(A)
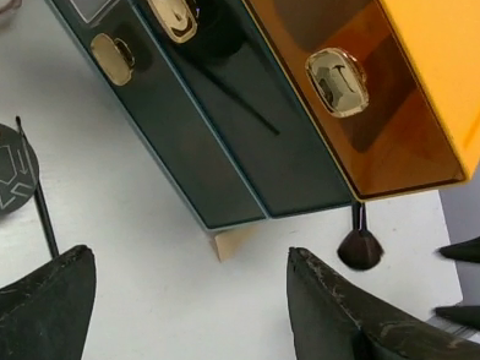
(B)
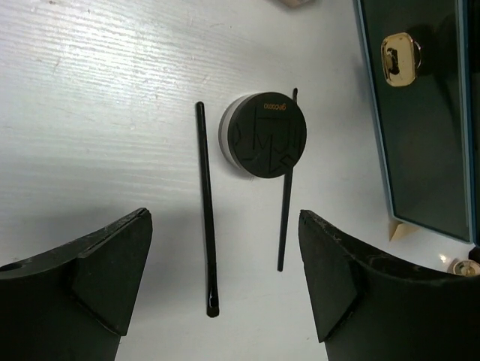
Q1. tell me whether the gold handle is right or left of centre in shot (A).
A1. right

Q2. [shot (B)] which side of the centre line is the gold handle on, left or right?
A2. right

